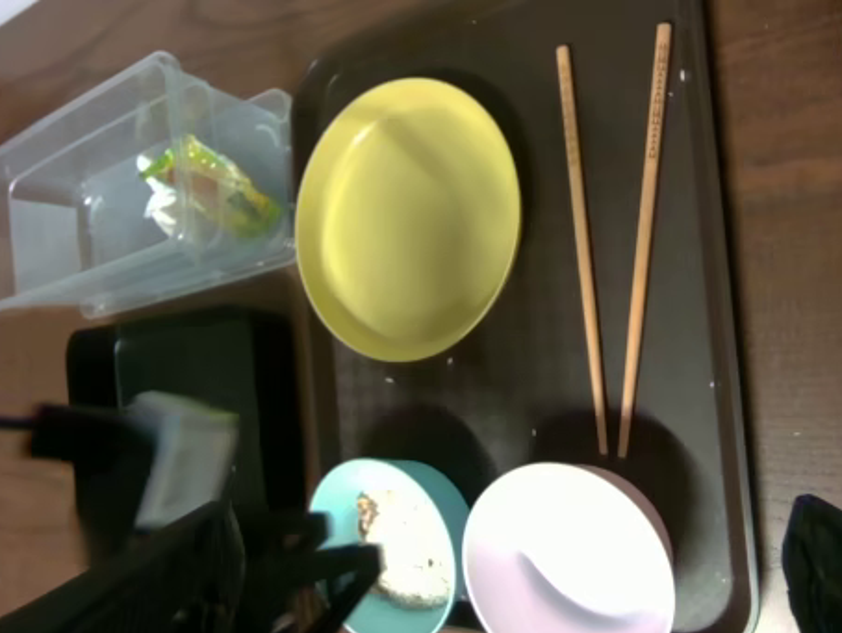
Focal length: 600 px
If this photo were printed and then turned round through a half circle, which side would the chopstick at 640,316 be on, right or left?
left
Where would you grab the chopstick at 640,316, its left or right side, to pull it in toward the middle of the image?
left
